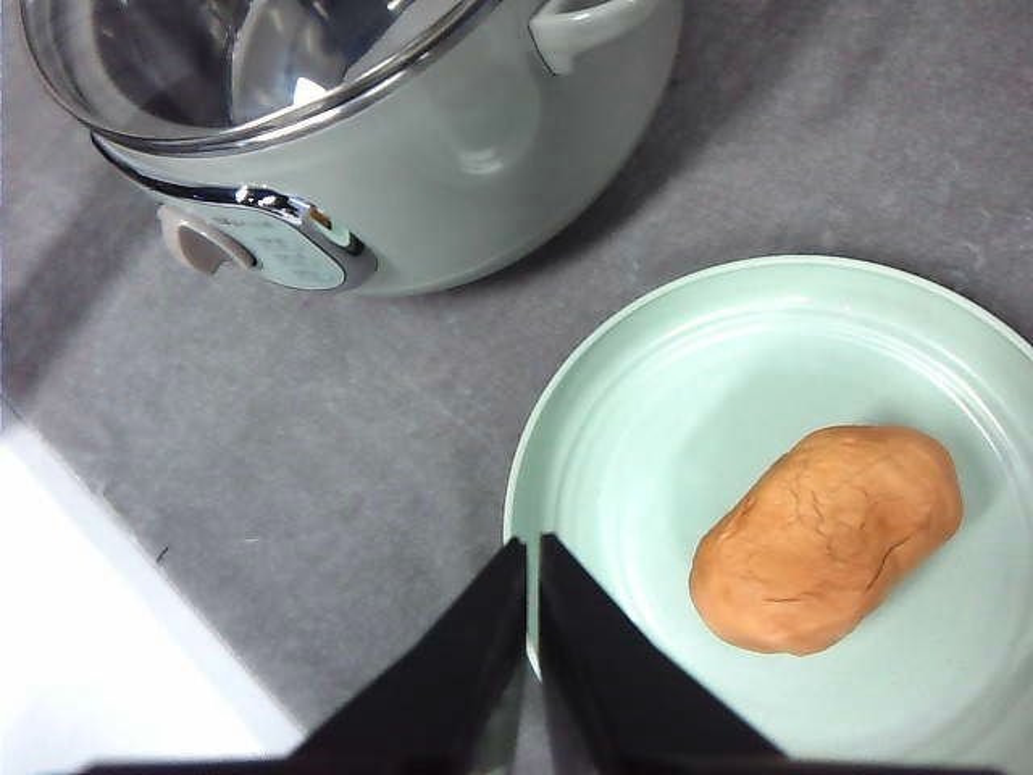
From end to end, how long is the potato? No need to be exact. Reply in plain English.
At full length, the potato measures close to 0.09 m.
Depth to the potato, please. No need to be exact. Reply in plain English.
The range from the camera to the potato is 0.21 m.
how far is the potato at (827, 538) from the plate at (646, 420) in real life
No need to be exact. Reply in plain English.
Going straight from the plate to the potato covers 0.10 m.
